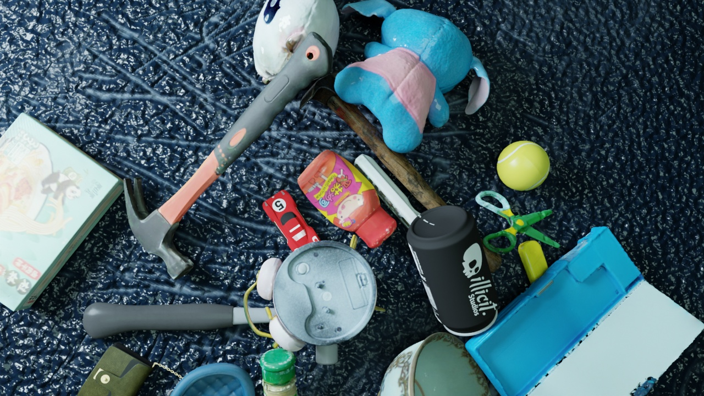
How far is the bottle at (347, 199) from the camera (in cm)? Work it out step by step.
Edge pixels: (311, 162), (387, 238)
Physical span ≈ 13.7 cm
Span in pixels = √((387 - 311)² + (238 - 162)²) = 107 px
Focal length ≈ 500 px
Distance from the camera = focal length × physical span / span in pixels = 500 × 13.7 / 107 = 64.0 cm
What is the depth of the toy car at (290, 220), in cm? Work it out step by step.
Edge pixels: (273, 195), (306, 244)
Physical span ≈ 7.5 cm
Span in pixels = √((306 - 273)² + (244 - 195)²) = 59 px
Distance from the camera = focal length × physical span / span in pixels = 500 × 7.5 / 59 = 63.6 cm
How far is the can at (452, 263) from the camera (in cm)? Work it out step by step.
Edge pixels: (433, 208), (476, 335)
Physical span ≈ 16.0 cm
Span in pixels = √((476 - 433)² + (335 - 208)²) = 134 px
Distance from the camera = focal length × physical span / span in pixels = 500 × 16.0 / 134 = 59.7 cm
